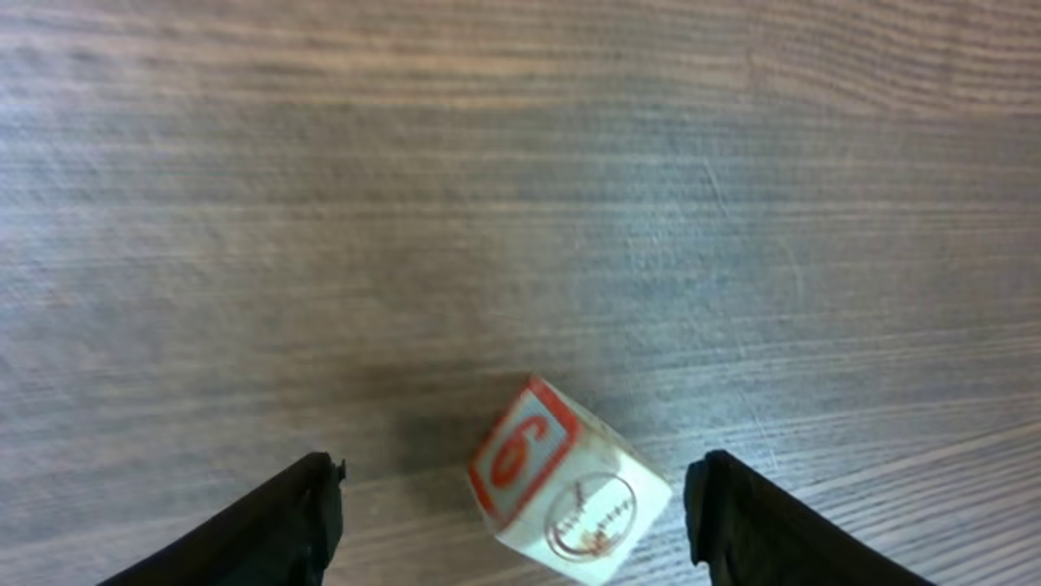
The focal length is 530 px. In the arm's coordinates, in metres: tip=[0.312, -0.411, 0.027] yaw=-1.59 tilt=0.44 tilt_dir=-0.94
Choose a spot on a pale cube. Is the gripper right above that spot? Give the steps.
Pale cube: at (570, 484)
Spot straight below the gripper: (469, 410)
Gap right in the image ~ 0.013 m
Gap up in the image ~ -0.005 m
Image right, in the arm's axes = (cos(yaw), sin(yaw)) = (cos(-1.59), sin(-1.59)) = (-0.019, -1.000)
Image up, in the arm's axes = (-sin(yaw), cos(yaw)) = (1.000, -0.019)
Move = gap right * image right + gap up * image up = 0.013 * (-0.019, -1.000) + (-0.005) * (1.000, -0.019) = (-0.005, -0.013) m
New position = tip + move = (0.312, -0.411) + (-0.005, -0.013) = (0.307, -0.424) m
Length of the move = sqrt((-0.005)**2 + (-0.013)**2) = 0.014 m
Lined up (within 0.02 m)? 0.014 < 0.02, so yes
